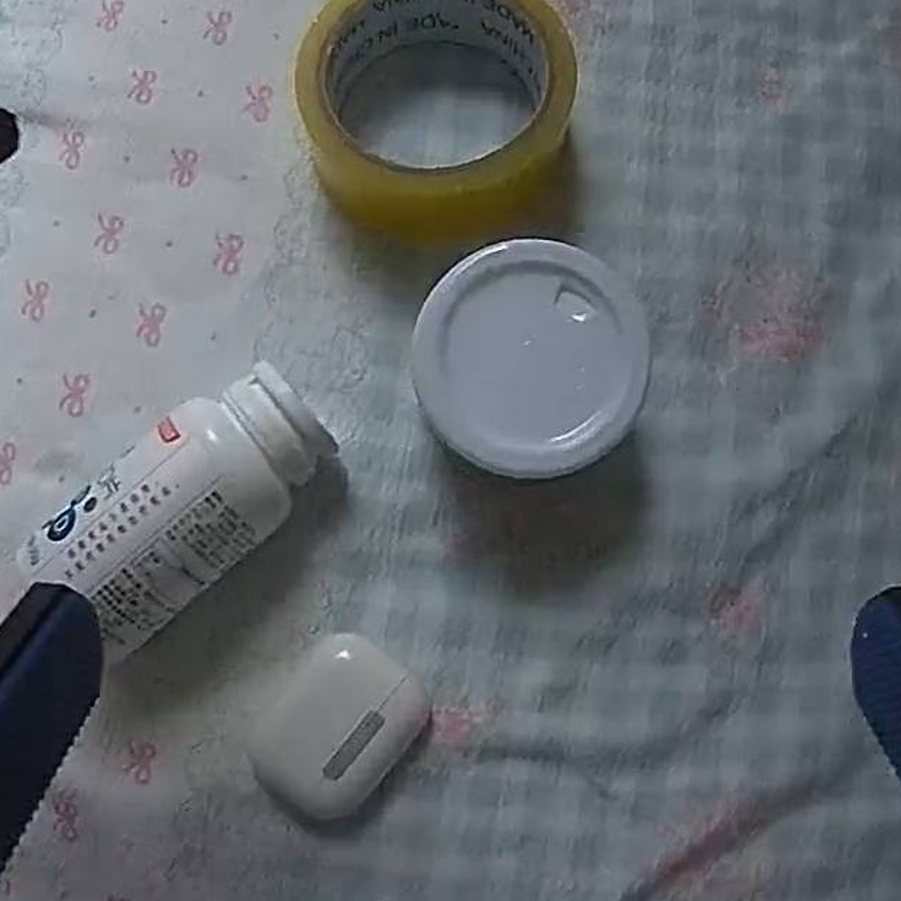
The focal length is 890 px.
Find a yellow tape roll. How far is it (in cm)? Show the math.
Pixel: (417, 3)
Endpoints: (307, 131), (575, 56)
Size in the image = sqrt((575 - 307)^2 + (131 - 56)^2) = 278 px
Actual size: about 9.3 cm
Depth = focal length * actual size / size in the image = 890 * 9.3 / 278 = 29.8 cm
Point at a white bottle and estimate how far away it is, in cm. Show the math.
Pixel: (200, 492)
Endpoints: (130, 449), (232, 565)
Size in the image = sqrt((232 - 130)^2 + (565 - 449)^2) = 154 px
Actual size: about 4.6 cm
Depth = focal length * actual size / size in the image = 890 * 4.6 / 154 = 26.6 cm
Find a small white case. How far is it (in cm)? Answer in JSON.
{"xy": [353, 707], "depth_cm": 25.5}
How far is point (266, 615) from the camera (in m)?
0.28
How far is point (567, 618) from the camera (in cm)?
27.8
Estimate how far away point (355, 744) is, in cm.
25.1
